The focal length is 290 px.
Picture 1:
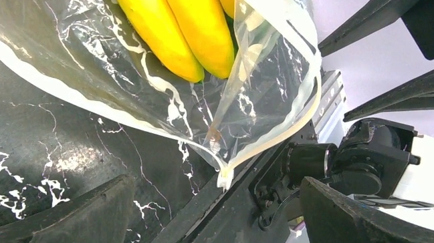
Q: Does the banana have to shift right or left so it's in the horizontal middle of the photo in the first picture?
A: Right
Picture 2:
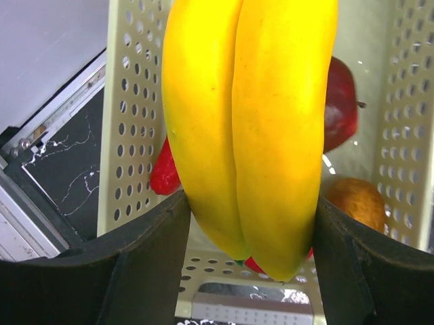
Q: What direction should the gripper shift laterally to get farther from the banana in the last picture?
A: Left
